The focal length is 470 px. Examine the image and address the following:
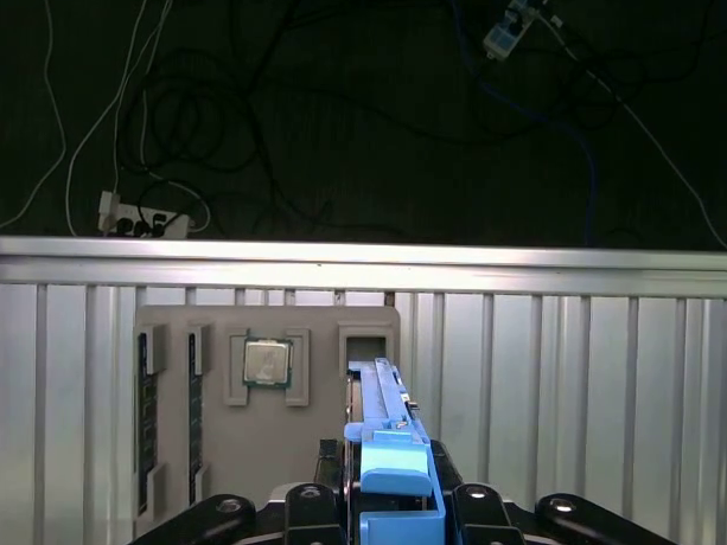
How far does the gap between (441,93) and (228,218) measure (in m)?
0.634

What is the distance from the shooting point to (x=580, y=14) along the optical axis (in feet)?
3.960

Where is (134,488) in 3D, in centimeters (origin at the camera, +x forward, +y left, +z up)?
(33.9, 16.9, -16.0)

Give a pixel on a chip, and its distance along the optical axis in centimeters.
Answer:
(265, 364), 35.2 centimeters

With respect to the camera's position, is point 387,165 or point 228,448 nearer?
point 228,448

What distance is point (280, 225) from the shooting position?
120.1 centimetres

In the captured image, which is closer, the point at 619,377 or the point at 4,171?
the point at 619,377

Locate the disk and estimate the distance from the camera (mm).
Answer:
(384, 398), 167 mm

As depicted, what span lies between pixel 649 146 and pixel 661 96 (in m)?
0.132

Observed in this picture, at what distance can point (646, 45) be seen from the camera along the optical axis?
121.6 centimetres

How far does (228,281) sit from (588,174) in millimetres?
1125

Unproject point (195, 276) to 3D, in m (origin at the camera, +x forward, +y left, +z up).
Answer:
(0.371, 0.134, -0.003)

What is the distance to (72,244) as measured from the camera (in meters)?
0.369

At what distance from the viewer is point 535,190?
121.7 cm

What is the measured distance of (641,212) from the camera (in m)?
1.225

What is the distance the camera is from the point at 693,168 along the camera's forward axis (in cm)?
122.7

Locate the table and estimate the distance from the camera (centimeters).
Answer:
[571,380], 38.0 centimeters

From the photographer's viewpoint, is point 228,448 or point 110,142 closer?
point 228,448

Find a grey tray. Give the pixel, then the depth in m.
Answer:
(262, 463), 0.363 m

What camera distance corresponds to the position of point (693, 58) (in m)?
1.220

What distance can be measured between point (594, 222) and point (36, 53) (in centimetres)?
151.0
